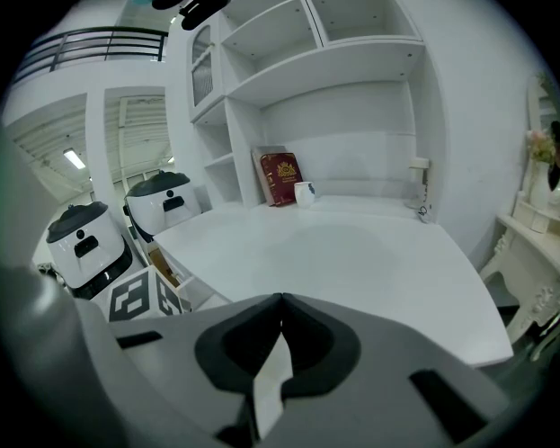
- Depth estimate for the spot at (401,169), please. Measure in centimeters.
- Around 42.6 centimeters.
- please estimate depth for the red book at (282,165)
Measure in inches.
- Around 22.7 inches.
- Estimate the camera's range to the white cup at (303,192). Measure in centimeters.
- Around 48.3 centimeters.
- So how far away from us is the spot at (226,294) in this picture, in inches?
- Around 7.4 inches.
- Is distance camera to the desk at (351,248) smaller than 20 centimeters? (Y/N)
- N.
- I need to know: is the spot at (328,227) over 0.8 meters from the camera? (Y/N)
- N.
